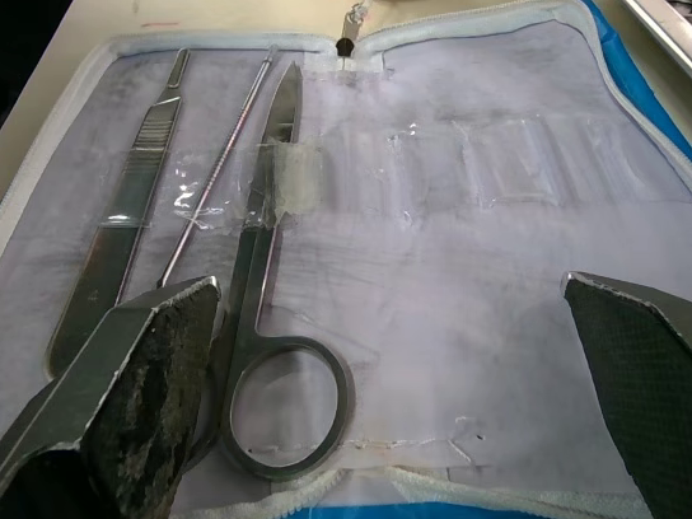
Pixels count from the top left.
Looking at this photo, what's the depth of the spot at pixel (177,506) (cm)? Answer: It's about 8.1 cm away.
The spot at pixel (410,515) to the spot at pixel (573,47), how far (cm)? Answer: The distance is about 15.6 cm.
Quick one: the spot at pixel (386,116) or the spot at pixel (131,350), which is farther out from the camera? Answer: The spot at pixel (386,116), I'd say.
